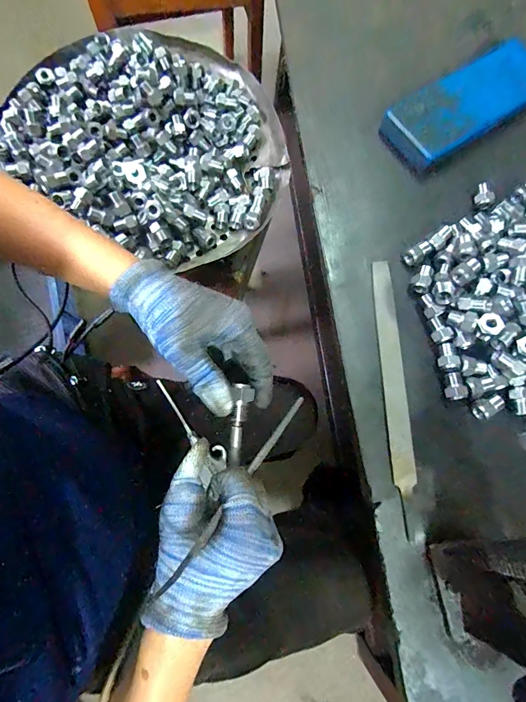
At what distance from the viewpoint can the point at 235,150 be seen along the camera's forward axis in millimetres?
511

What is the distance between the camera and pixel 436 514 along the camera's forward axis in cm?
38.1

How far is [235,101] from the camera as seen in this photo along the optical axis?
0.512 meters

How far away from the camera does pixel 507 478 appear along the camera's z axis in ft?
1.232

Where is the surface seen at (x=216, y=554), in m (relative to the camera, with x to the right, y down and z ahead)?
(-0.029, 0.127, 0.234)

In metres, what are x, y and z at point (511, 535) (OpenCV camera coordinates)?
(0.237, 0.176, 0.360)

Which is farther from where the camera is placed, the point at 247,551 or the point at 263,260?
the point at 263,260

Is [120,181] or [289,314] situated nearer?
[120,181]

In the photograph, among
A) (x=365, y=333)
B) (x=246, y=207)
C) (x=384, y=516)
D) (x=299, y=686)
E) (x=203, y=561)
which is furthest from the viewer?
(x=299, y=686)

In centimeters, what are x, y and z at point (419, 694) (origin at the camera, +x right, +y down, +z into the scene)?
(14.4, 31.6, 34.9)

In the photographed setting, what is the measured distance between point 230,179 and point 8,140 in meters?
0.280

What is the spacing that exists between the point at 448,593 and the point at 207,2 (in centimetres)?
108.3

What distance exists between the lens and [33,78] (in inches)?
19.50

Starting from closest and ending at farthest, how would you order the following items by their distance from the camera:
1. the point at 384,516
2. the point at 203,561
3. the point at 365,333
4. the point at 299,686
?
the point at 203,561
the point at 384,516
the point at 365,333
the point at 299,686

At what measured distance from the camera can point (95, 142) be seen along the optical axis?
17.85 inches

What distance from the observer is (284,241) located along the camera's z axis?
107.5 centimetres

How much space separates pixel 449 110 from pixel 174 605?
610 millimetres

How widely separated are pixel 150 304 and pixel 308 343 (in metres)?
0.738

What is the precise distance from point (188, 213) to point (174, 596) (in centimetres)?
39.8

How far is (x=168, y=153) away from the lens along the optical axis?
50.9 centimetres

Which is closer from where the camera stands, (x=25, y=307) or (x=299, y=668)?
(x=299, y=668)

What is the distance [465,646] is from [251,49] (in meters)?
1.123

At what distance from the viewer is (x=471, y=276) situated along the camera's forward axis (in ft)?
1.362
